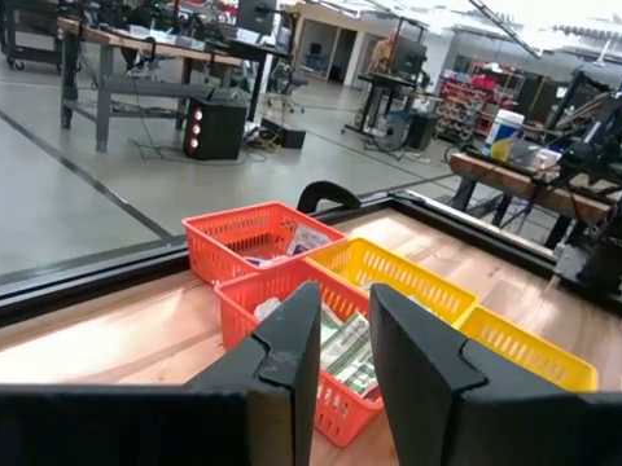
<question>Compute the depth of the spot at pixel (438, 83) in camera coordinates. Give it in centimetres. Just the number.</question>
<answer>397.0</answer>
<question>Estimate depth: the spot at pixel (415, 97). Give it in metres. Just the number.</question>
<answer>3.919</answer>
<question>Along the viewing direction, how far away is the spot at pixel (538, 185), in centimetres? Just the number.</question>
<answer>122.2</answer>
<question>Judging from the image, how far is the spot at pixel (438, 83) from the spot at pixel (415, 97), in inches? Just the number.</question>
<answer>11.2</answer>
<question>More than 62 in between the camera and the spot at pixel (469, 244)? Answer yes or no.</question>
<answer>No.</answer>
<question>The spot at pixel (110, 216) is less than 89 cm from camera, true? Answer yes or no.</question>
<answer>No.</answer>
